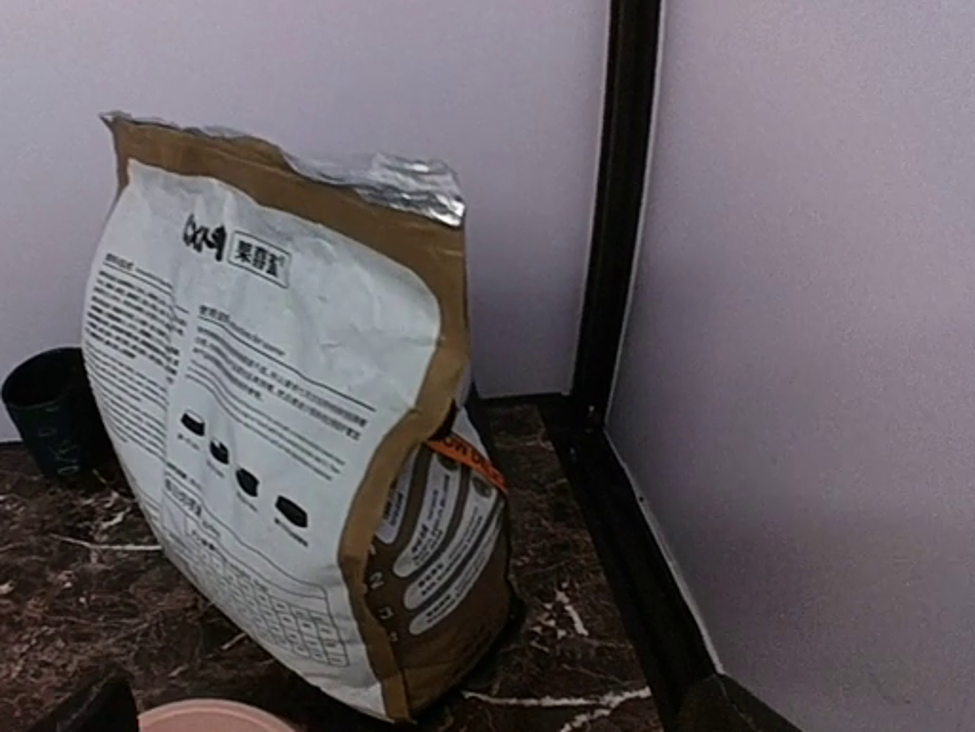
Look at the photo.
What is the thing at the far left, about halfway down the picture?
It is a dark, round, cup-like container with faint pale markings on its side.
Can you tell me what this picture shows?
A large brown and white printed bag with a silvery top edge stands on a dark marbled surface, with a dark cup-like container behind it, part of a pink round object at the bottom edge, and pale panels around them.
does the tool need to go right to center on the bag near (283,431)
nope
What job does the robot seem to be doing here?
Possibly approaching or handling a bag
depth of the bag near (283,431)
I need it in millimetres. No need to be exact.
251 millimeters
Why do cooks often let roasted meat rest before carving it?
Resting helps the meat hold on to its juices, so less runs out when it is cut.
